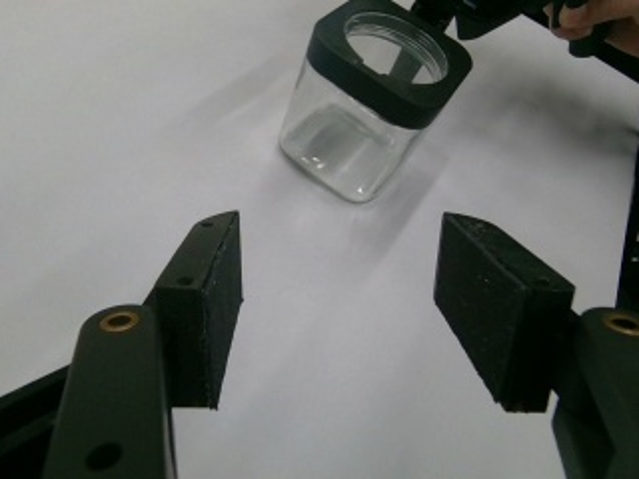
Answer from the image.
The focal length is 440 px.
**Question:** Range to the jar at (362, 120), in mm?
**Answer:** 214

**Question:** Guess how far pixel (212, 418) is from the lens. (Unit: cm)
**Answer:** 17.5

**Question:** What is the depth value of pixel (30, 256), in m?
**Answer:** 0.186

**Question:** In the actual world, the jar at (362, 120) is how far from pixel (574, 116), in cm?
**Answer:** 28.5

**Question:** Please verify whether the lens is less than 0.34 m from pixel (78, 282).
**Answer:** Yes.

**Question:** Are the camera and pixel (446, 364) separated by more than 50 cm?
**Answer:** No.

